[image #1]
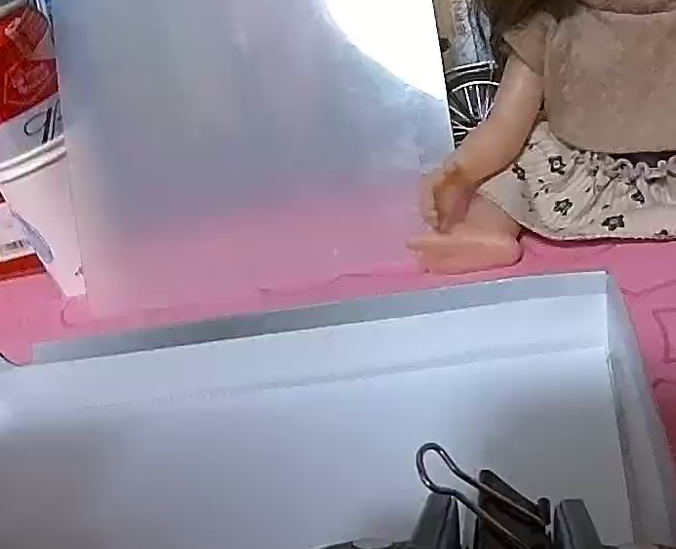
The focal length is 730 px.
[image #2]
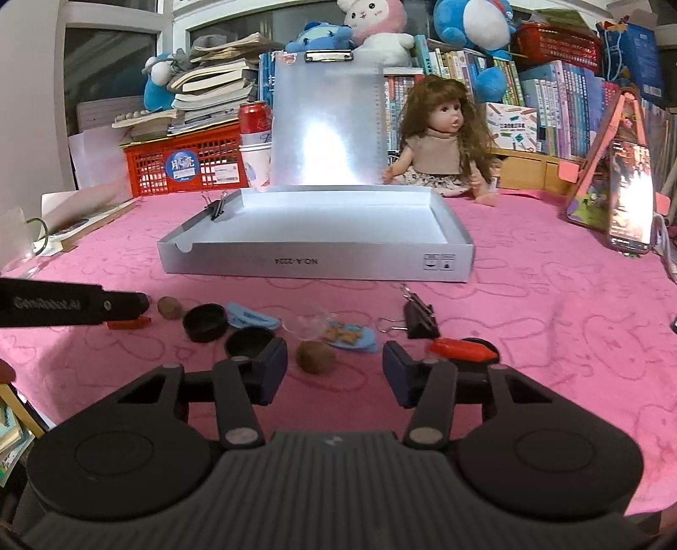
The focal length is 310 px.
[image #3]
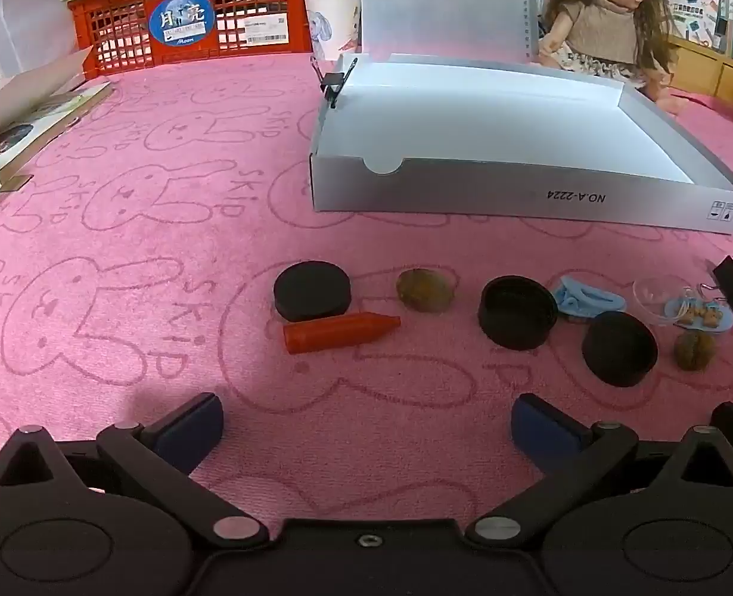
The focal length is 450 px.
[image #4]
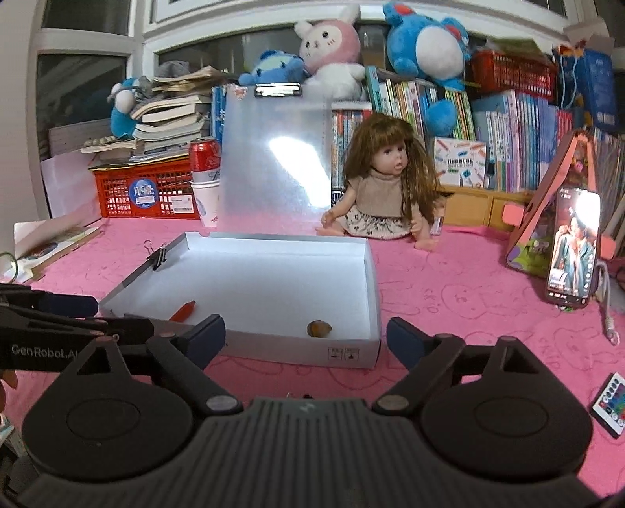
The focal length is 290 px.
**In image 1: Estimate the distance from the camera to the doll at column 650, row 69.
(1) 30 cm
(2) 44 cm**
(1)

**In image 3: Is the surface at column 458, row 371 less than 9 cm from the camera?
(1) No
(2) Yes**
(1)

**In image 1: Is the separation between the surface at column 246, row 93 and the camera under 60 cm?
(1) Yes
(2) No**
(1)

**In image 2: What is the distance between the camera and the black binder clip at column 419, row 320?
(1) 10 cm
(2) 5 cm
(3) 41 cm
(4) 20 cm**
(4)

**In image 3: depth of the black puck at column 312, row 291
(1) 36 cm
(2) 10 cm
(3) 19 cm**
(3)

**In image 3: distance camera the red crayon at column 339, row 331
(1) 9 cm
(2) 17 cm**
(2)

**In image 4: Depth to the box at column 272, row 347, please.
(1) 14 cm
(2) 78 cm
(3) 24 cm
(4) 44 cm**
(3)

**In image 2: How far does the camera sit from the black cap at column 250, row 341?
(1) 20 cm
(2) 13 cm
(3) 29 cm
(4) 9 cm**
(1)

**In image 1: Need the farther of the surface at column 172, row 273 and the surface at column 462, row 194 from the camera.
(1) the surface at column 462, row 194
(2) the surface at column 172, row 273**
(2)

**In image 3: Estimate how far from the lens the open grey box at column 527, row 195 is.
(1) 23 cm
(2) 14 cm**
(1)

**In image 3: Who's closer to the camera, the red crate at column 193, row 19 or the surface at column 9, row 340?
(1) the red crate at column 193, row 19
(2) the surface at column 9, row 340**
(2)

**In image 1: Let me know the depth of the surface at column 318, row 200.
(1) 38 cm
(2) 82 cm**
(1)

